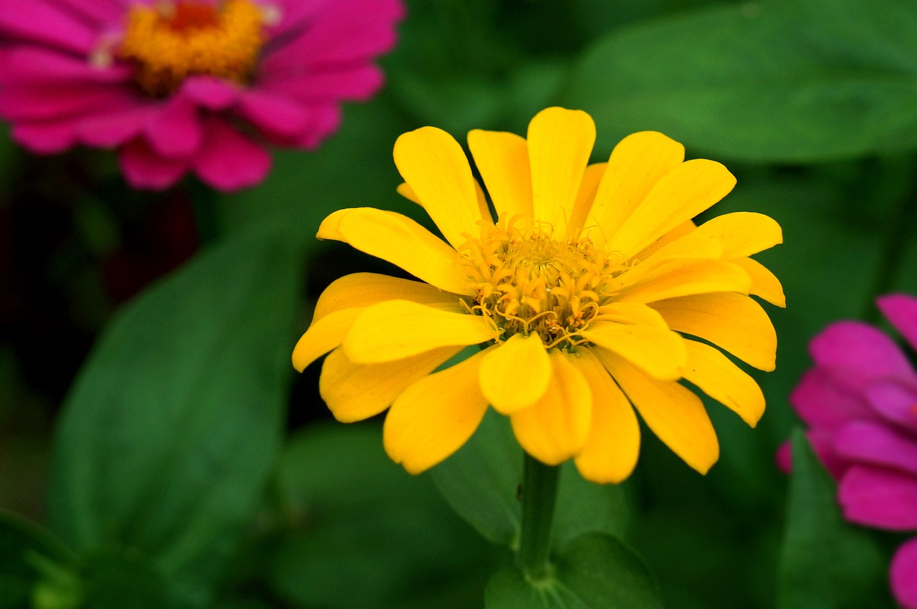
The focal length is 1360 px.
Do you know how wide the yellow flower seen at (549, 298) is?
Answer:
about 0.057 m
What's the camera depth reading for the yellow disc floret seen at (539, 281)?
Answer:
about 0.172 m
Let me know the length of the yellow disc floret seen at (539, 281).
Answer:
about 0.020 m
